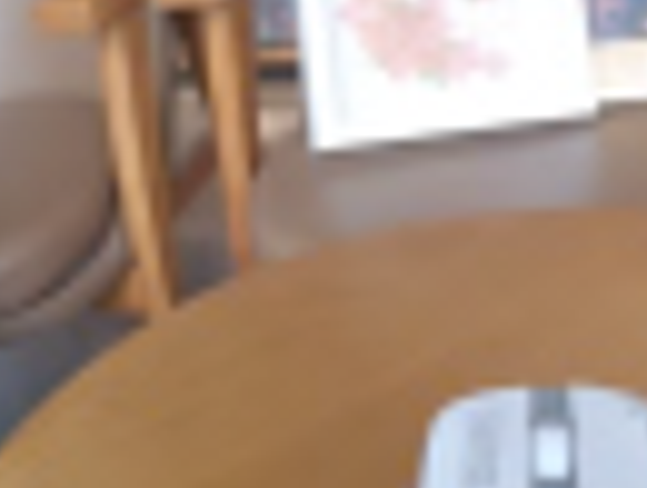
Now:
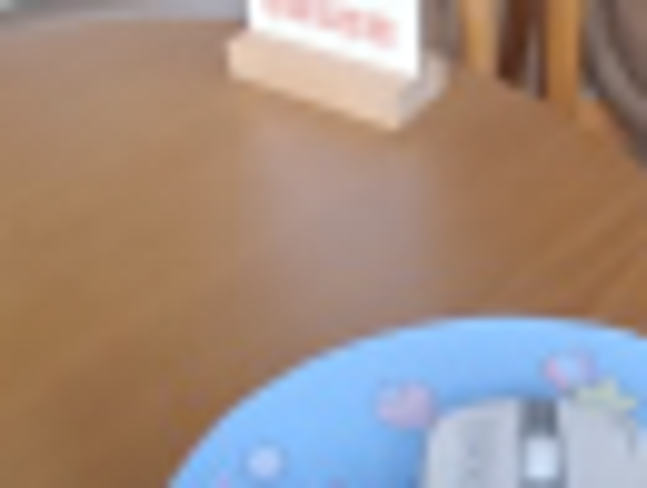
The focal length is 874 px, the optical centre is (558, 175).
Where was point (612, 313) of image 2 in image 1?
out of view
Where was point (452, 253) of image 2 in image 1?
out of view
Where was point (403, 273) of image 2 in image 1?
out of view
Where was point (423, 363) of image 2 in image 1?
out of view
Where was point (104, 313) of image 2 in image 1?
out of view
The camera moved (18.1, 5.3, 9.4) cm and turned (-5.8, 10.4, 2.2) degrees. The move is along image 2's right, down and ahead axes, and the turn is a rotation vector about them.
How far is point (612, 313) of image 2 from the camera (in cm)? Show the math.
Same point in image 1: out of view, so can't triangulate
Estimated depth ≈ 29.5 cm
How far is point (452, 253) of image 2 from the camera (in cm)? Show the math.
Same point in image 1: out of view, so can't triangulate
Estimated depth ≈ 31.5 cm
